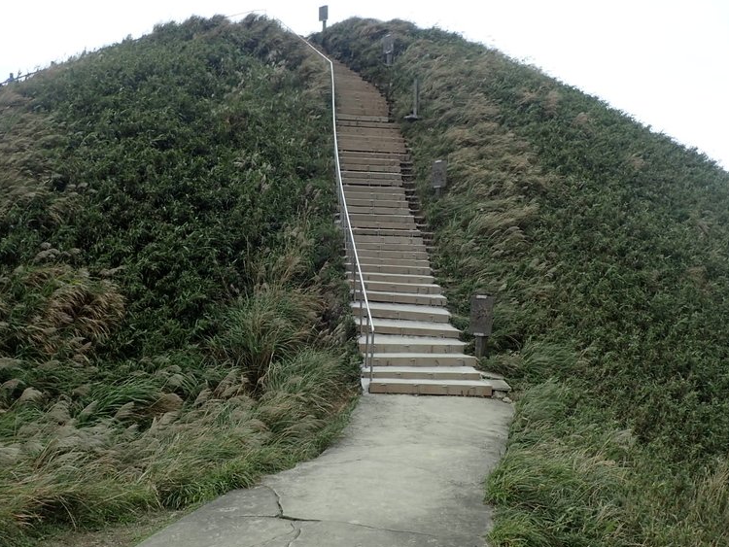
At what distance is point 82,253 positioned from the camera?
10251 mm

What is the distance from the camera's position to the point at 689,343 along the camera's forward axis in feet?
33.3

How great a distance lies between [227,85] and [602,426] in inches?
589

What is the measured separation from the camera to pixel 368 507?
472cm

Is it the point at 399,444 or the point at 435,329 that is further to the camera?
the point at 435,329

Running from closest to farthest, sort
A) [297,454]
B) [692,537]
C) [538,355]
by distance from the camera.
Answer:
[692,537], [297,454], [538,355]

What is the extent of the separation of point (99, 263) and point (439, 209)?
753 cm

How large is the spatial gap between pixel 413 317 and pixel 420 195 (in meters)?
5.50

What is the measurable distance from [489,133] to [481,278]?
636 centimetres

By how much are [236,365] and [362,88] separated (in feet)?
54.9

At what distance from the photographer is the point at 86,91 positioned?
1579 cm

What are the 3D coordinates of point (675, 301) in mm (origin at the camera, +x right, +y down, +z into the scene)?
(5224, 480, 11061)

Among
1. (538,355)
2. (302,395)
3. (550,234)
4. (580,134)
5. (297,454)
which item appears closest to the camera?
(297,454)

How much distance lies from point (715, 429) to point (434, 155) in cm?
1032

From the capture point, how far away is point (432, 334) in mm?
10657

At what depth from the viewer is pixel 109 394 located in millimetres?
7274

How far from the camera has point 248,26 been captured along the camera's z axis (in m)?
26.2

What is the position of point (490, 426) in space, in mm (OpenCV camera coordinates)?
(1439, 1746, 7413)

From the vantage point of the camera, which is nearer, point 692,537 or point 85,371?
point 692,537

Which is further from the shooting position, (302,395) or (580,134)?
(580,134)

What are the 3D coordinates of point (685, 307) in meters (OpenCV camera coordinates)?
(5.36, 0.57, 10.97)

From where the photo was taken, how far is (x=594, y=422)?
7995mm

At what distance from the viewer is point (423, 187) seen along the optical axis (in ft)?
52.8
